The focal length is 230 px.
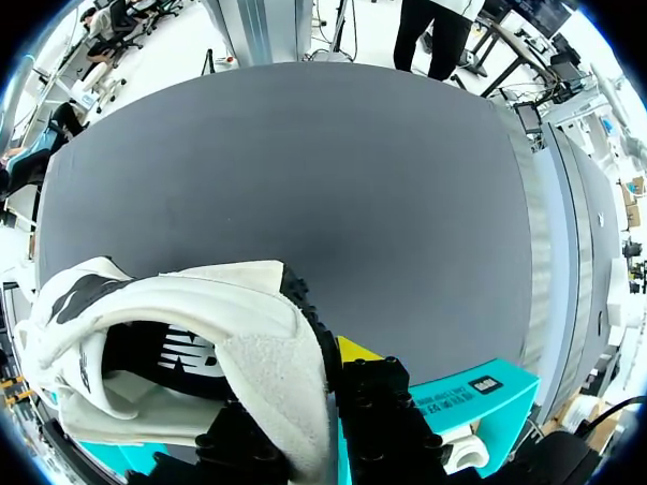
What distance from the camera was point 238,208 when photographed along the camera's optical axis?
338 millimetres

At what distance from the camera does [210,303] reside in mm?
68

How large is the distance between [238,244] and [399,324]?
0.938 ft

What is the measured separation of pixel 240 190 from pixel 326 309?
23.1 cm

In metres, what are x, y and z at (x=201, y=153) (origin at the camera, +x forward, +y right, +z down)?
(0.342, -0.218, -0.161)

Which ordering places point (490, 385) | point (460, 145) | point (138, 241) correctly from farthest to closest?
point (460, 145) > point (138, 241) > point (490, 385)

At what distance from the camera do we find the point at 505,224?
371 mm

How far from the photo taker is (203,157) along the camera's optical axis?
342 mm

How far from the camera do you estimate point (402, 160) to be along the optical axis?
0.365 metres

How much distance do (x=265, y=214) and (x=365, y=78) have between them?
1.156 feet

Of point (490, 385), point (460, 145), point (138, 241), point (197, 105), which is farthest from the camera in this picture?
point (460, 145)

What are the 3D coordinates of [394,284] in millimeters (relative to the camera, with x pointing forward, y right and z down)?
(342, 112, 66)

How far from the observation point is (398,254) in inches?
13.67

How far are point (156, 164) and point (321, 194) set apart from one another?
13.06 inches

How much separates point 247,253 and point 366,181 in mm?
220

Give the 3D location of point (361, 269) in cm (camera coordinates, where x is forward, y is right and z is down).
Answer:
(34.1, 5.7, 4.1)

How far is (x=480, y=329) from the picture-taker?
345 millimetres

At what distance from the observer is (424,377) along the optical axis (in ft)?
1.081

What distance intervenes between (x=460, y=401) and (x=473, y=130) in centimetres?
54.6

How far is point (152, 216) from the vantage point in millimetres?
326

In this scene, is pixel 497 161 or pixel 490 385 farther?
pixel 497 161

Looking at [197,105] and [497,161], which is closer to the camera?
[197,105]

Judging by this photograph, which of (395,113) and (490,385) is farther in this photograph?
(395,113)
